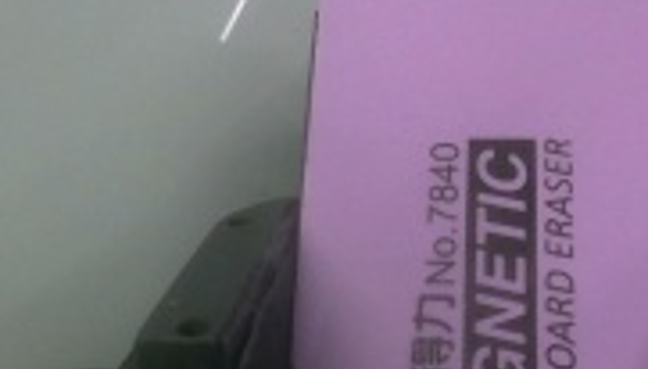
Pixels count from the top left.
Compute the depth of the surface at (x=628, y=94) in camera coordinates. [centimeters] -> 8.3 cm
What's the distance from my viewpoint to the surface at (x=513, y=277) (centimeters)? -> 7.9 cm
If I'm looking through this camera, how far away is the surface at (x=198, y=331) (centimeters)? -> 6.8 cm
